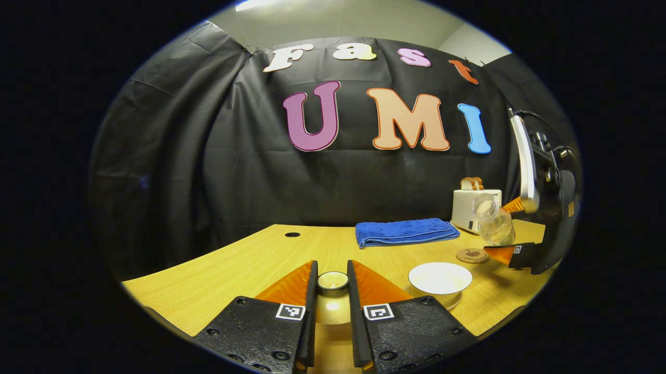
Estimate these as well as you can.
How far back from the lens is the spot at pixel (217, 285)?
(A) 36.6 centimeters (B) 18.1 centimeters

B

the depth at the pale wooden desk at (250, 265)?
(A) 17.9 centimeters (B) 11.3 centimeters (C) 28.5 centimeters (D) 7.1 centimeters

C

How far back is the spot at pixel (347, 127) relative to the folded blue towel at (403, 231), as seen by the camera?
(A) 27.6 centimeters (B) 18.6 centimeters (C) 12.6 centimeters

C

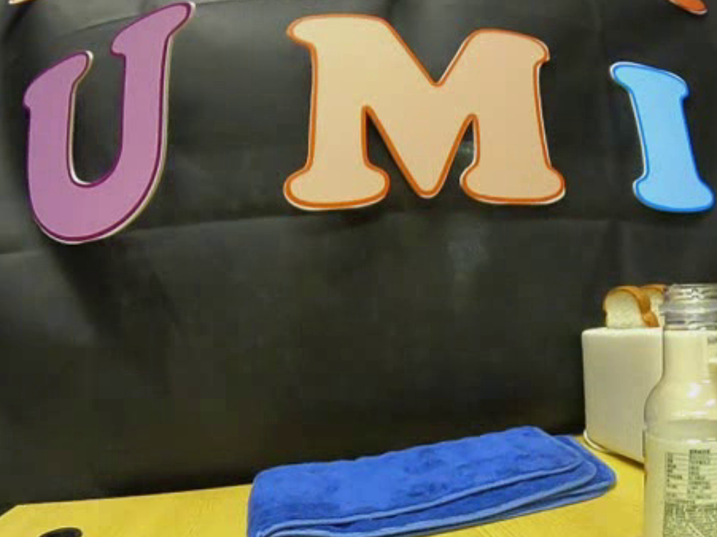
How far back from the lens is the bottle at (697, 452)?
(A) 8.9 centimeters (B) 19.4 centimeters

B

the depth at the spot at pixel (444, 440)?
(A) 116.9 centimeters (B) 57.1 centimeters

B

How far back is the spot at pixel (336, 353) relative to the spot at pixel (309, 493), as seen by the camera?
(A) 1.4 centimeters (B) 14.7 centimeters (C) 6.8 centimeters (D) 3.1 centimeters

B

